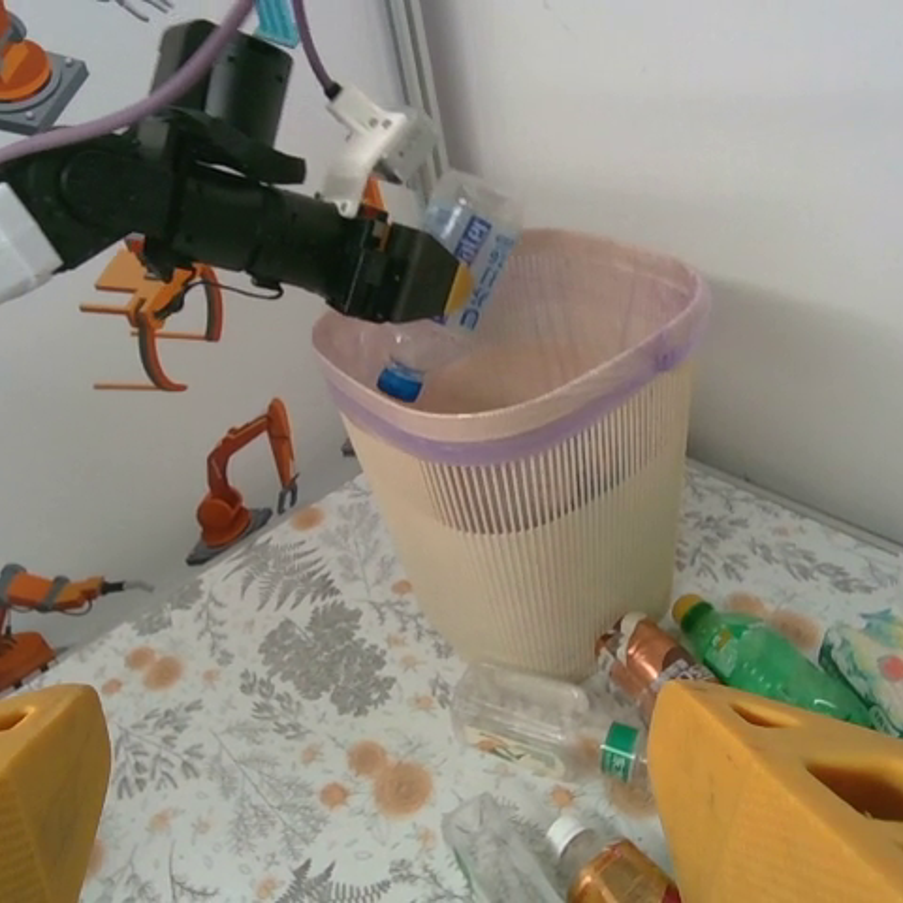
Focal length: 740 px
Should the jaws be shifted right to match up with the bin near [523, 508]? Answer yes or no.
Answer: Yes
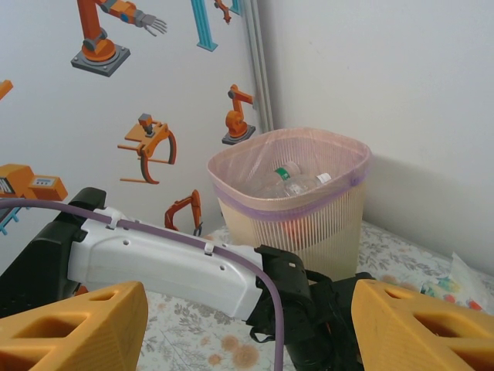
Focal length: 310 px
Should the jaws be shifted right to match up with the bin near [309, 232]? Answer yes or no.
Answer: Yes
